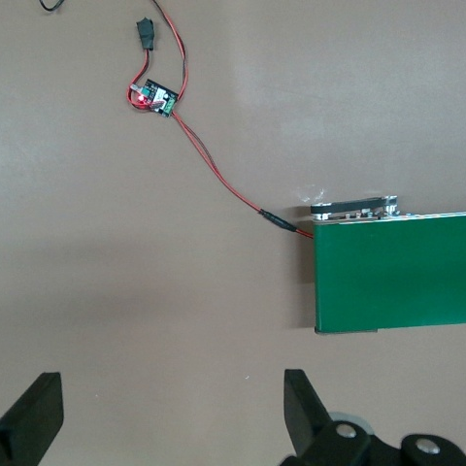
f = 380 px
Query: how long is the thing, the small circuit board at (162, 99)
(Unit: centimeters)
Result: 5.1 cm
Query: Estimate the small circuit board at (162, 99)'s real width, not how big it looks in the image. (Unit: centimeters)
Result: 3.4 cm
